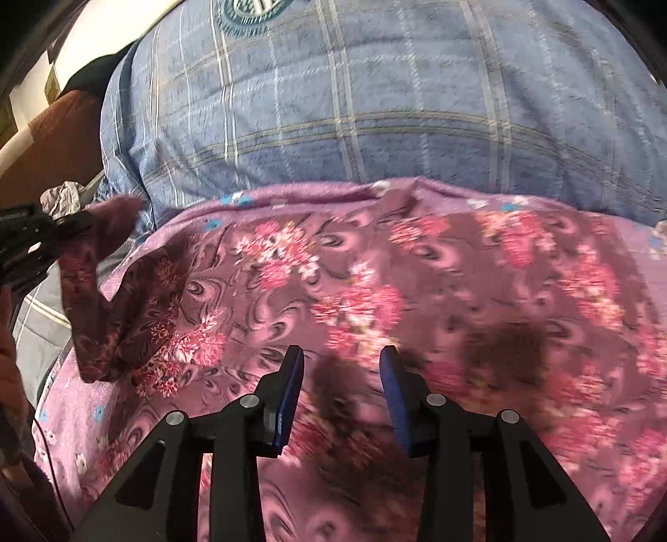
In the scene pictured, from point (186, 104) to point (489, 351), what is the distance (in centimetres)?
45.9

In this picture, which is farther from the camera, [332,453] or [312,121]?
[312,121]

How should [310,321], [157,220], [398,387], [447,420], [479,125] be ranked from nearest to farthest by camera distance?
[447,420] → [398,387] → [310,321] → [479,125] → [157,220]

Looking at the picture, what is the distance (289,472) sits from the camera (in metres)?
0.100

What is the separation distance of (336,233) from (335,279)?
0.136 feet

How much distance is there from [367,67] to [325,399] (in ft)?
0.966

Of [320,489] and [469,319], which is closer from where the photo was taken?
[320,489]

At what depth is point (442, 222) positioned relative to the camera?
169mm

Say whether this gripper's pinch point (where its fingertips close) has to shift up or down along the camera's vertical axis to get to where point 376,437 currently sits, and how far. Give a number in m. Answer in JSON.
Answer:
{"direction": "down", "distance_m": 0.038}

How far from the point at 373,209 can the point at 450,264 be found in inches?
3.09

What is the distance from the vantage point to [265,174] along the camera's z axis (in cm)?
30.1

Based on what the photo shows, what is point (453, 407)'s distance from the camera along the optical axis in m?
0.070

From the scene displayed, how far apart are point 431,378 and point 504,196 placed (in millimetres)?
217

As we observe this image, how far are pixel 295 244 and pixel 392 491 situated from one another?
0.176 metres

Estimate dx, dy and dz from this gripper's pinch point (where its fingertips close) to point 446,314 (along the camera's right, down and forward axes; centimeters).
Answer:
(6.2, -1.9, 0.8)

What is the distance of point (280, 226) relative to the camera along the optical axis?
0.709 ft

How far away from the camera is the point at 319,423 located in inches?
4.60

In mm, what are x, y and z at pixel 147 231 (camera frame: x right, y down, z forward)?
(-374, -102, 404)

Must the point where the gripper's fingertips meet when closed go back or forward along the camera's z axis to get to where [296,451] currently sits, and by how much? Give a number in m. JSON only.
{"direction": "back", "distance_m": 0.022}

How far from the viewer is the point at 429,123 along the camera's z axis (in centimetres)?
20.9

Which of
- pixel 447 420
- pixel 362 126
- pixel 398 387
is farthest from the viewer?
pixel 362 126

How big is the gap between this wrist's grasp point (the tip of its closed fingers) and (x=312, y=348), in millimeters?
23

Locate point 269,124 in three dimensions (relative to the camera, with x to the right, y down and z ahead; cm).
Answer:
(-8.0, -19.3, 26.2)

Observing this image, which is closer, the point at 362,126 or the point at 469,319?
the point at 469,319

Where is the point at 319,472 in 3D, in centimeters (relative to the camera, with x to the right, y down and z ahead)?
(-0.8, 9.1, 9.9)

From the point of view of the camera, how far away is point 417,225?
0.174 meters

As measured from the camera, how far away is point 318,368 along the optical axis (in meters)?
0.138
